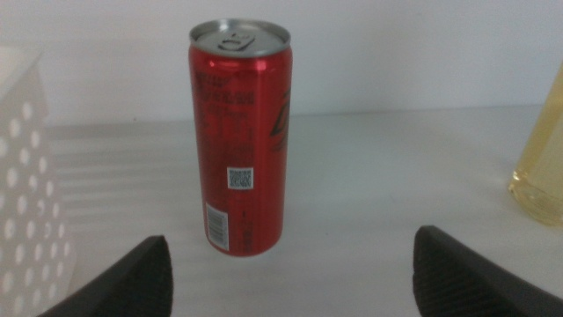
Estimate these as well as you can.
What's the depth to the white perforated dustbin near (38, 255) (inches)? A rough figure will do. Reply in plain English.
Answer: The range from the camera to the white perforated dustbin near (38, 255) is 8 in.
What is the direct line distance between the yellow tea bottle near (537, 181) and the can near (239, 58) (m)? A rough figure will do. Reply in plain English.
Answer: The direct distance between the yellow tea bottle near (537, 181) and the can near (239, 58) works out to 0.27 m.
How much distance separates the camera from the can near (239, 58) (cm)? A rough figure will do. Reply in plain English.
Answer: The can near (239, 58) is at a depth of 18 cm.
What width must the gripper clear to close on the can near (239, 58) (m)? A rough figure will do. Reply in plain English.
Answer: A gripper closing on the can near (239, 58) needs an opening of about 0.05 m.
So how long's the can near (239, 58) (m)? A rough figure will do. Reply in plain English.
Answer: The estimated length of the can near (239, 58) is 0.15 m.
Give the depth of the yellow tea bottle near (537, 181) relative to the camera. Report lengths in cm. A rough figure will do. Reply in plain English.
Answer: Relative to the camera, the yellow tea bottle near (537, 181) sits at a depth of 32 cm.
